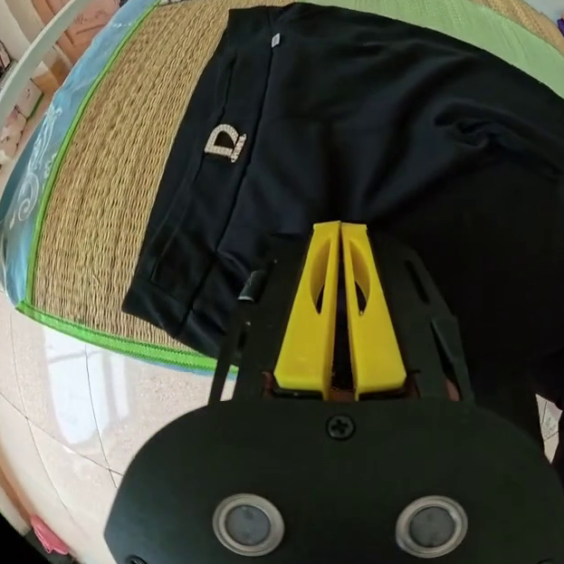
From the lens, pixel (x=152, y=349) is about 25.9 centimeters away.
The z-distance from the camera to pixel (x=536, y=65) is 24.7 centimeters.
The camera sees pixel (x=156, y=157) at a depth of 27.3 centimeters.
